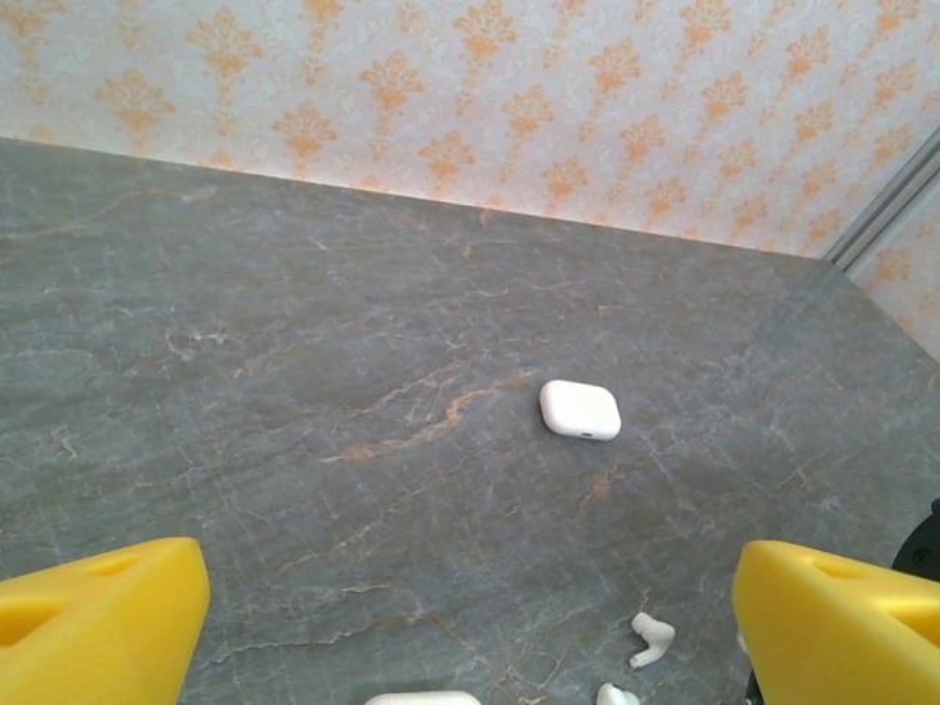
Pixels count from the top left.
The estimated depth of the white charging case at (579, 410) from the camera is 0.412 meters.
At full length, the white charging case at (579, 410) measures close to 0.060 meters.
